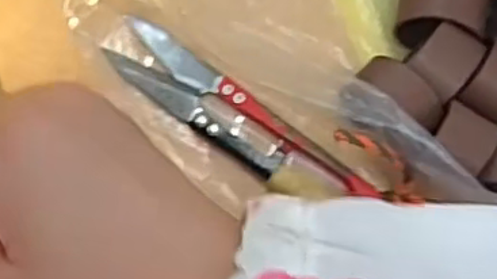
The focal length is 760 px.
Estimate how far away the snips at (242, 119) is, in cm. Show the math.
Edges: (127, 18), (376, 199)
Actual span ≈ 10.5 cm
Apparent span = √((376 - 127)² + (199 - 18)²) = 308 px
Distance from the camera = focal length · actual span / apparent span = 760 · 10.5 / 308 = 25.9 cm
